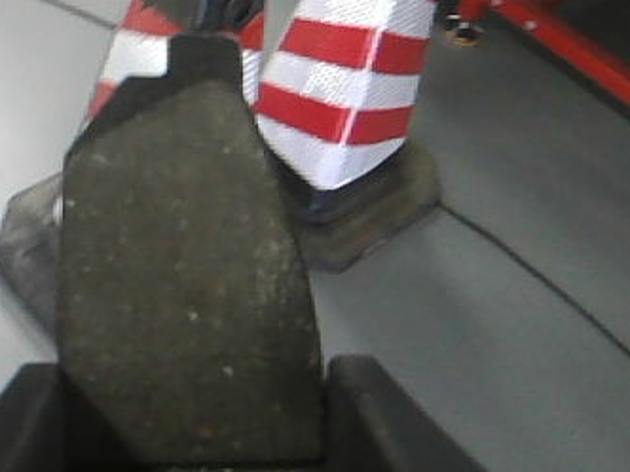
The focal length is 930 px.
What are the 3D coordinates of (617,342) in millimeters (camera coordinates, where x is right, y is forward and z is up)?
(456, 1519, -160)

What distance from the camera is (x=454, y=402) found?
1372 millimetres

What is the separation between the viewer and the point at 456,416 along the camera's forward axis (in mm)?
1358

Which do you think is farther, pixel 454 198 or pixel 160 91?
pixel 454 198

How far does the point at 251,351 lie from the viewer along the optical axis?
121 millimetres

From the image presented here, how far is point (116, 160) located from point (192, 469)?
0.042 m

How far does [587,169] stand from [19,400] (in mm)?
1740

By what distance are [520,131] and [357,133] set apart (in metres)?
0.529

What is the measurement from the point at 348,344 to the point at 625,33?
1055 mm

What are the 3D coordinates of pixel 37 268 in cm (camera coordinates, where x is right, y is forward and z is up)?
(-37.5, 123.7, -4.5)

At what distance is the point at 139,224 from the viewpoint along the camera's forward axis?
4.82 inches

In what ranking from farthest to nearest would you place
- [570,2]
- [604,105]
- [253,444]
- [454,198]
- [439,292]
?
[570,2] > [604,105] > [454,198] > [439,292] > [253,444]

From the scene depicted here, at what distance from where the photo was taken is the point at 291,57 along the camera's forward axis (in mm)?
1363

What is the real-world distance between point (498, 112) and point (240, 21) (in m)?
0.922

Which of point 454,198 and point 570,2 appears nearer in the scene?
point 454,198

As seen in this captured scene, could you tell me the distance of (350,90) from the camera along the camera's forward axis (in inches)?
51.79

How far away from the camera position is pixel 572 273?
5.224 feet

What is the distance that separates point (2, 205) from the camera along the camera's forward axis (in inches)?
53.36

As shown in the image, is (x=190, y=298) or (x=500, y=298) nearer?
(x=190, y=298)

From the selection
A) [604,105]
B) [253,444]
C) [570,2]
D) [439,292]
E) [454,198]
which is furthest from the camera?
[570,2]

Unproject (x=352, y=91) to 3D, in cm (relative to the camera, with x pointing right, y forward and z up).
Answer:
(5.1, 131.3, 20.1)

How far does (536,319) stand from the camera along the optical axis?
1.507m

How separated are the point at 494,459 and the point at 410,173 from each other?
0.487 meters
